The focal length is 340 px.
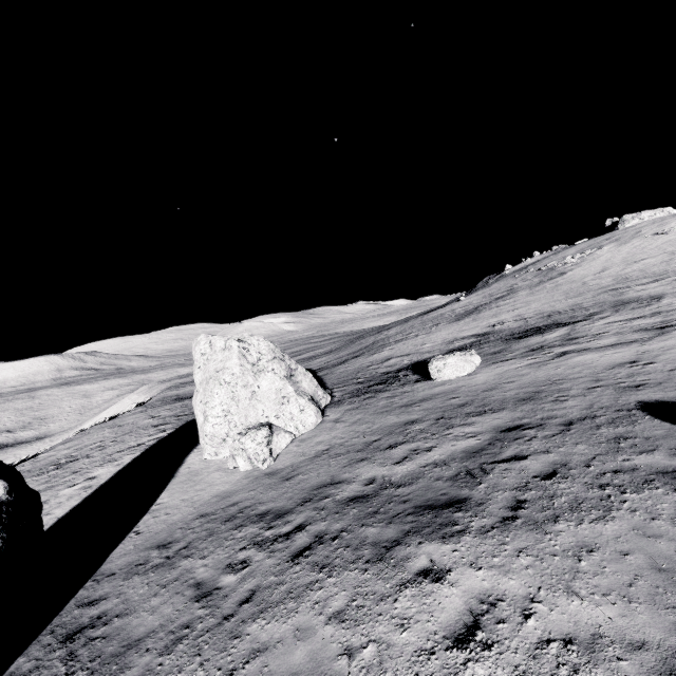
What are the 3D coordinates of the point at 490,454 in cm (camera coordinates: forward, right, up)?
(910, 411, -314)

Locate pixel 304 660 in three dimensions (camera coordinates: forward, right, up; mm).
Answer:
(5273, -519, -5034)

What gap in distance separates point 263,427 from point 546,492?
1055 centimetres

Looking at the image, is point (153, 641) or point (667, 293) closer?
point (153, 641)

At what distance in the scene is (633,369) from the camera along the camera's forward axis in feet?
40.5

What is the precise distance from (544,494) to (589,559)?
1.74 meters

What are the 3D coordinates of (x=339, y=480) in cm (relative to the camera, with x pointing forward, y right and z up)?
(1062, 5, -447)

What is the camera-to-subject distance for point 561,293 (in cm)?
3456

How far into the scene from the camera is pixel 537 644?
435 cm

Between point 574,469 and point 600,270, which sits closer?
point 574,469

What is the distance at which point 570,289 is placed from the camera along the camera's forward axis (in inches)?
1358

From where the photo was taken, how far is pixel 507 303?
38062mm

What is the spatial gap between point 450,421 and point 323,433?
5991 millimetres

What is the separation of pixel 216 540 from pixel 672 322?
22.1 meters

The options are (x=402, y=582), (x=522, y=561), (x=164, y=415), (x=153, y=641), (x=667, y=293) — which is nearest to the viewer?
(x=522, y=561)

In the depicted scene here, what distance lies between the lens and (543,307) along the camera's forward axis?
30.3 m

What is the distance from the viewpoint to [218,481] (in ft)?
48.1

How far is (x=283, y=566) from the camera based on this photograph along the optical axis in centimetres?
761

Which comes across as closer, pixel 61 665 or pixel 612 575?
pixel 612 575

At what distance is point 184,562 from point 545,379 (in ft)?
46.3

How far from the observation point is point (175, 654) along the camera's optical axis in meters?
6.49

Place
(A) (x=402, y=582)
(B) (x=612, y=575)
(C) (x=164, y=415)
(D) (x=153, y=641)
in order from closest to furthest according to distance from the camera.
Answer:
(B) (x=612, y=575) < (A) (x=402, y=582) < (D) (x=153, y=641) < (C) (x=164, y=415)

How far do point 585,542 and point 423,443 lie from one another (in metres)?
5.76
